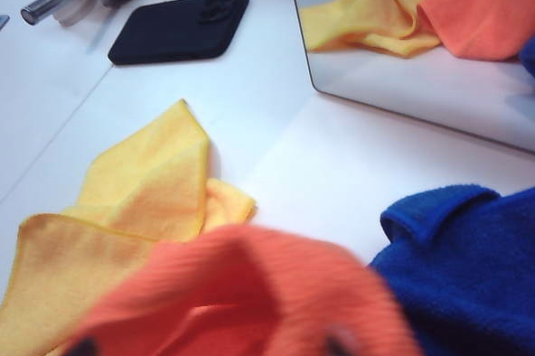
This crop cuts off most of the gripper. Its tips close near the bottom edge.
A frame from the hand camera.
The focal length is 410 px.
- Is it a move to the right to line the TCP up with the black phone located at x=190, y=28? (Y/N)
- N
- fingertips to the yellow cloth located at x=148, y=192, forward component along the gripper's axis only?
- 17.0 cm
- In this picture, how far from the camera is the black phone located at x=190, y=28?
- 40.8 cm
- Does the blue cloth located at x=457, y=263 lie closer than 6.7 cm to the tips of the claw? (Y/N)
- N
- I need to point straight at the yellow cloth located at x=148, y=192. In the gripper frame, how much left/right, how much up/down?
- left by 6.4 cm and down by 6.9 cm
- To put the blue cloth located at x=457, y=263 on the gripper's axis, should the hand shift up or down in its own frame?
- down
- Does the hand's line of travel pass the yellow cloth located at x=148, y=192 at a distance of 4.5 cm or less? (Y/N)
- N
